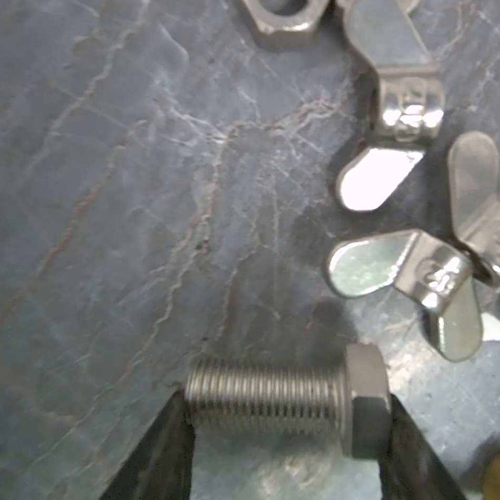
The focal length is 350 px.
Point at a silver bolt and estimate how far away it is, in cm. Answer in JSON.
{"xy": [240, 396], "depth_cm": 8.9}
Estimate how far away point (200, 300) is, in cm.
10.0
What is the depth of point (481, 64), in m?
0.105
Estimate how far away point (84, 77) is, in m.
0.097
